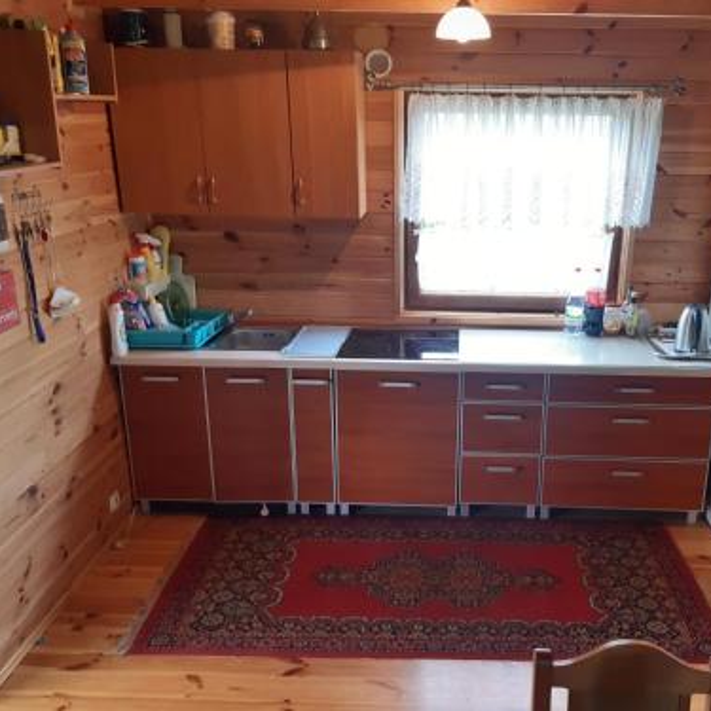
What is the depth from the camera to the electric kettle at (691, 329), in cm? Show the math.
Edge pixels: (691, 303), (691, 355)
Physical size parallel to the image plane ~ 22.9 cm
Size in pixels = 355 - 303 = 52 px
Focal length ~ 740 px
Distance = focal length * physical size / size in pixels = 740 * 22.9 / 52 = 325.9 cm
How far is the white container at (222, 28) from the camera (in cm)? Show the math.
Edge pixels: (221, 10), (221, 50)
Physical size parallel to the image plane ~ 16.8 cm
Size in pixels = 50 - 10 = 40 px
Distance = focal length * physical size / size in pixels = 740 * 16.8 / 40 = 310.8 cm
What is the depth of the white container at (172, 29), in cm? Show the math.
Edge pixels: (171, 10), (175, 48)
Physical size parallel to the image plane ~ 16.5 cm
Size in pixels = sqrt((175 - 171)**2 + (48 - 10)**2) = 38 px
Distance = focal length * physical size / size in pixels = 740 * 16.5 / 38 = 321.3 cm
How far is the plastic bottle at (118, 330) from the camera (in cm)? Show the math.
Edge pixels: (113, 302), (120, 358)
Physical size parallel to the image plane ~ 23.8 cm
Size in pixels = sqrt((120 - 113)**2 + (358 - 302)**2) = 56 px
Distance = focal length * physical size / size in pixels = 740 * 23.8 / 56 = 314.5 cm
